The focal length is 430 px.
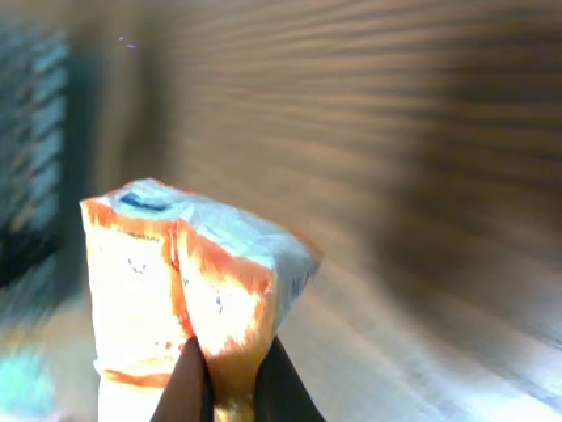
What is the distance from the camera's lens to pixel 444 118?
13.0 centimetres

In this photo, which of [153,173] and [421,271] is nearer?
[421,271]

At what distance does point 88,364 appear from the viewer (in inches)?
18.81

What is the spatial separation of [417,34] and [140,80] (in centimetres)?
25.8

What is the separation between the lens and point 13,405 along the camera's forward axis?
3.019 ft

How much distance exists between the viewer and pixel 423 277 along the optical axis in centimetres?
13.5

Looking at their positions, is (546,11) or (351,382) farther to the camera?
(351,382)

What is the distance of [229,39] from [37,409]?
3.567ft

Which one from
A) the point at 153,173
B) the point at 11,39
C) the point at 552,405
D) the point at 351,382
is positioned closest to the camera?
the point at 552,405

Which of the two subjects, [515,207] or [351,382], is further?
[351,382]

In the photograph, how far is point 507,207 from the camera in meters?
0.117

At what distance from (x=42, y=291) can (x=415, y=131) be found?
514 mm

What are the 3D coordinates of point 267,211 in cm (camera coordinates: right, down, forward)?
(-0.7, 0.0, 19.8)

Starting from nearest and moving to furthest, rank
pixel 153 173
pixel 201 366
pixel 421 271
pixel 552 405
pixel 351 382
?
1. pixel 201 366
2. pixel 552 405
3. pixel 421 271
4. pixel 351 382
5. pixel 153 173

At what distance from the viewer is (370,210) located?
15.1 cm

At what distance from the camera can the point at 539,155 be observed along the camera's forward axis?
111 mm

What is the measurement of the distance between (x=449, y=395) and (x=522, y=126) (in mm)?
76

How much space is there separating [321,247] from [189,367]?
101mm

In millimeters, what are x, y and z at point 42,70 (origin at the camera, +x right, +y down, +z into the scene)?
(-242, -144, 404)

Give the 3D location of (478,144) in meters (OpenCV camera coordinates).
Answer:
(0.052, -0.018, 0.122)

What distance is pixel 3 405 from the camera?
90.6cm

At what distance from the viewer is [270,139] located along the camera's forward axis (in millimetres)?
196

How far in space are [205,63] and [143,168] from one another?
0.120 metres
